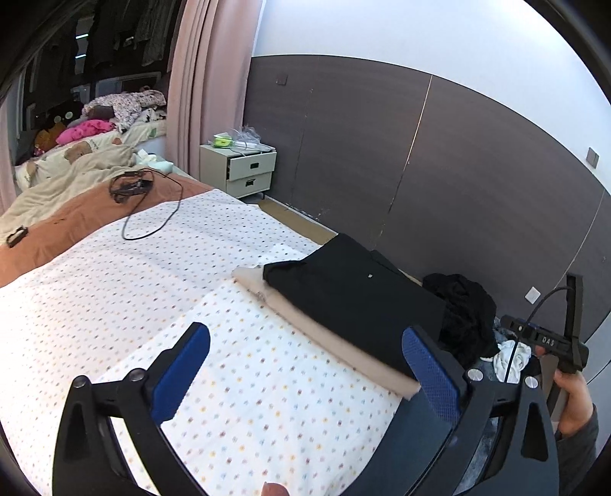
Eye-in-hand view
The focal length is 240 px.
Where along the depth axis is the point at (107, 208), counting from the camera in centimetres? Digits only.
50.1
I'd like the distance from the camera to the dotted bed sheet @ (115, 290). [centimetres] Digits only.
38.9
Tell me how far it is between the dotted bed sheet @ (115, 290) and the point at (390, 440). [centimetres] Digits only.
60.0
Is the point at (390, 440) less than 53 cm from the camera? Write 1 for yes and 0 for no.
1
